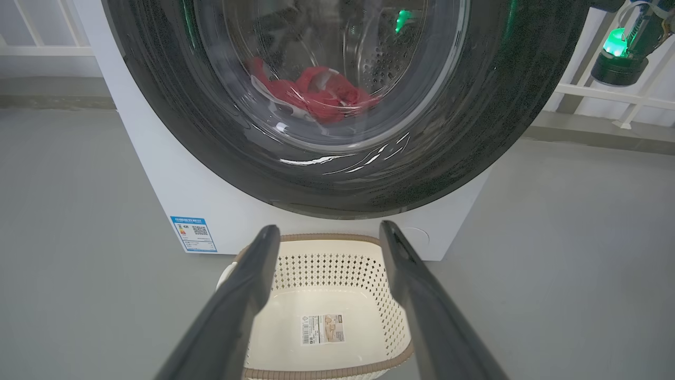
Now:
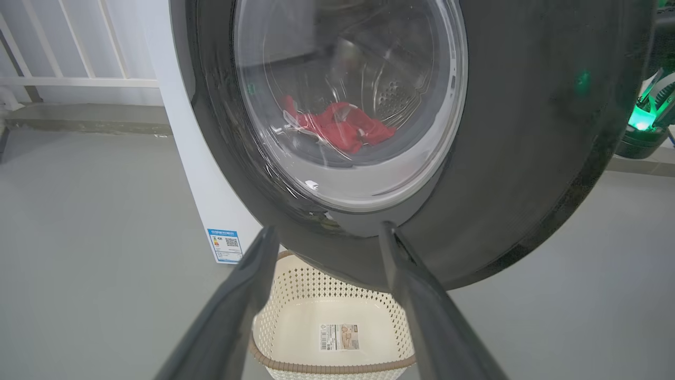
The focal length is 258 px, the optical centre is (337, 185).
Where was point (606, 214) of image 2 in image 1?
[592, 191]
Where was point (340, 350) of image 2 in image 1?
[324, 343]
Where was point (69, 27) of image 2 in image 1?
out of view
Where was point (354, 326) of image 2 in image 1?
[338, 316]
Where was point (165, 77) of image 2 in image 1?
[97, 31]
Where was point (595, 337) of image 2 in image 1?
[584, 318]
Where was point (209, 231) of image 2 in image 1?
[172, 219]
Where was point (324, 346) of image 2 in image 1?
[306, 340]
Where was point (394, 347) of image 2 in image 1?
[381, 337]
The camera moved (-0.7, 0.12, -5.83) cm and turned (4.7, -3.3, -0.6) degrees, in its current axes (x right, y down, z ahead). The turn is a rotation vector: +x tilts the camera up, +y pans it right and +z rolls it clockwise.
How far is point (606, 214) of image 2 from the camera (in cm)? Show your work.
In image 1: (592, 191)
Lens distortion: too large to triangulate
Depth ≈ 86.4 cm
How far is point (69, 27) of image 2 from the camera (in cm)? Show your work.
In image 1: out of view, so can't triangulate
Depth ≈ 85.0 cm
